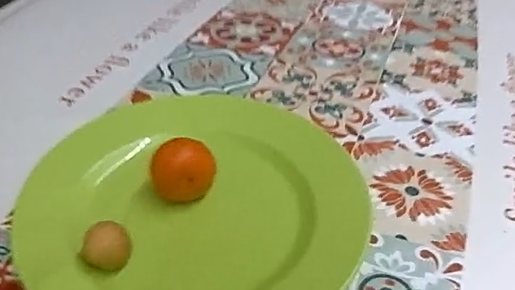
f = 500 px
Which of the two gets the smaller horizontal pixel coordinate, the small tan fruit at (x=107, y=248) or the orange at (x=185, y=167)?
The small tan fruit.

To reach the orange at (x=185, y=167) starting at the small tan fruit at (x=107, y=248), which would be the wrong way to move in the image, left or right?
Left.

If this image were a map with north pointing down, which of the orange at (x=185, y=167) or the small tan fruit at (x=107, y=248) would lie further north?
The small tan fruit.

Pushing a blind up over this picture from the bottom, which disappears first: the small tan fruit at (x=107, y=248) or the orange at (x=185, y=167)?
The small tan fruit.

